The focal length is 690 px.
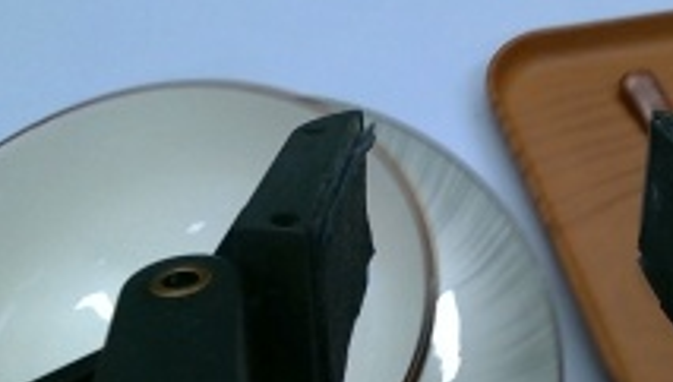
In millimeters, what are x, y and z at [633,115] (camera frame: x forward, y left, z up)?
(255, -117, 30)

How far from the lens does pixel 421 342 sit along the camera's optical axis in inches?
5.34

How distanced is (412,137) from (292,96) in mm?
57

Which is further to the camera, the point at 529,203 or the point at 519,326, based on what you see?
the point at 529,203

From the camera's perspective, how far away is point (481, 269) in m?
0.206

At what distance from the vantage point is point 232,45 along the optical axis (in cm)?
29.5

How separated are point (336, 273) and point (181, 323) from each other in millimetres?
21

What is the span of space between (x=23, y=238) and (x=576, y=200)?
167 millimetres

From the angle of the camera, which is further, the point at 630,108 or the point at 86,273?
the point at 630,108

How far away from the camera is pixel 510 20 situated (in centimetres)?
29.7

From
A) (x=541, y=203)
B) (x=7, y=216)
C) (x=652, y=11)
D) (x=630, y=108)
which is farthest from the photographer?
(x=652, y=11)

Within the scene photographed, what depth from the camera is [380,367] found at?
0.481ft

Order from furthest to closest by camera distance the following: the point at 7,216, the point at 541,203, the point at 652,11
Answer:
1. the point at 652,11
2. the point at 541,203
3. the point at 7,216

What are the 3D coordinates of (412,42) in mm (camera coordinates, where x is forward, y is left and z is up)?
(292, -33, 64)

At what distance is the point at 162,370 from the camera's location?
0.066 m

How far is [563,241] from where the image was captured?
218mm

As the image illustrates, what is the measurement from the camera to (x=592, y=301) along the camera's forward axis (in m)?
0.207

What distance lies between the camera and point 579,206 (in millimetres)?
231

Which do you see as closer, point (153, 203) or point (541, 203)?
point (153, 203)

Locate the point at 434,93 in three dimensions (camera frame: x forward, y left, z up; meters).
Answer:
(0.273, -0.040, 0.039)

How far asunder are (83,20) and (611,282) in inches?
9.43

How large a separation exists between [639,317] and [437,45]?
0.142m

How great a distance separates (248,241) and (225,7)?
249mm
